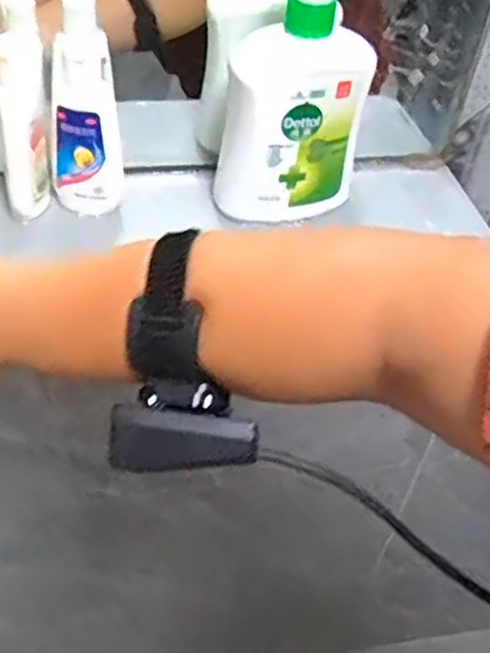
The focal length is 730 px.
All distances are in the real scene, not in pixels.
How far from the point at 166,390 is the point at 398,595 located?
100.2cm

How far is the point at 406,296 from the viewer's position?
30.0 cm

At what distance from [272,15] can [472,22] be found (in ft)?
0.466

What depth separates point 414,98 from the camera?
0.559 metres

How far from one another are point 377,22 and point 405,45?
30 millimetres

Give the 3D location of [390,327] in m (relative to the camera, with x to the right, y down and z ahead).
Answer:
(0.058, 0.000, 0.297)

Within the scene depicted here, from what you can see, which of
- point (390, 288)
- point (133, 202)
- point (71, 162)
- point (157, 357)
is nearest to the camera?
point (390, 288)

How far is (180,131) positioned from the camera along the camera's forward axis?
0.658 m

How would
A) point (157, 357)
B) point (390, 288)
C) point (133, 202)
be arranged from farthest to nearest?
point (133, 202)
point (157, 357)
point (390, 288)

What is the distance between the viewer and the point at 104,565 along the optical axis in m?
1.047

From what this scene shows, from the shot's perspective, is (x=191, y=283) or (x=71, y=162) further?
(x=71, y=162)

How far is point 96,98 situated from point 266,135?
0.110 m

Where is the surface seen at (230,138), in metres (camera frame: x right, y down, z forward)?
(-0.010, -0.128, 0.483)

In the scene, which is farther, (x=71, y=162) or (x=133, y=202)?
(x=133, y=202)

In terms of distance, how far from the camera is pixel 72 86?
430 mm

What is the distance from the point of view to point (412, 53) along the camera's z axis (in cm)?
52.2

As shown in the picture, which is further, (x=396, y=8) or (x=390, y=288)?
(x=396, y=8)

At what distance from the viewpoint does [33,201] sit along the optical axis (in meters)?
0.476

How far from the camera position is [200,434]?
352 millimetres

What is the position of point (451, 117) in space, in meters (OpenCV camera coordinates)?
(0.156, -0.159, 0.548)

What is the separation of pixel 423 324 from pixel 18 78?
0.929 ft

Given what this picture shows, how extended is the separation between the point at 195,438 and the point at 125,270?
0.282 ft

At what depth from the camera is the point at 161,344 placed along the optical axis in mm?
342
